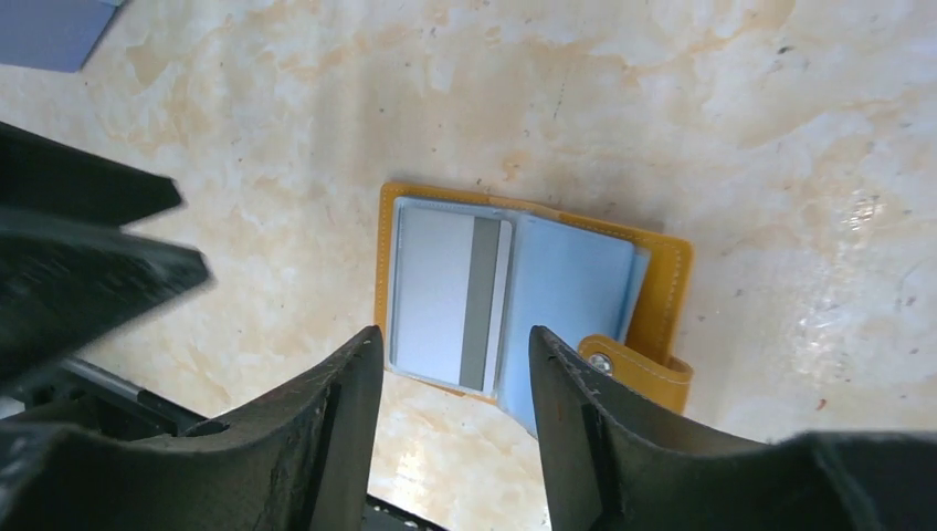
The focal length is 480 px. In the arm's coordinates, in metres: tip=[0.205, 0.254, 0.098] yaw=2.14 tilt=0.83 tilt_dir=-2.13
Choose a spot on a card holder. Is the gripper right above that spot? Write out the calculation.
Card holder: at (496, 264)
Where the gripper would land: (522, 298)
Error right in the image: about -0.016 m
Error up in the image: about 0.012 m
Image right, in the arm's axes = (cos(yaw), sin(yaw)) = (cos(2.14), sin(2.14)) = (-0.539, 0.842)
Image up, in the arm's axes = (-sin(yaw), cos(yaw)) = (-0.842, -0.539)
Move = error right * image right + error up * image up = -0.016 * (-0.539, 0.842) + 0.012 * (-0.842, -0.539) = (-0.001, -0.020) m
Target = tip + move = (0.205, 0.254) + (-0.001, -0.020) = (0.204, 0.234) m
Distance to move = sqrt((-0.001)^2 + (-0.020)^2) = 0.02002 m
Lined up (within 0.02 m)? 0.02002 >= 0.02, so no
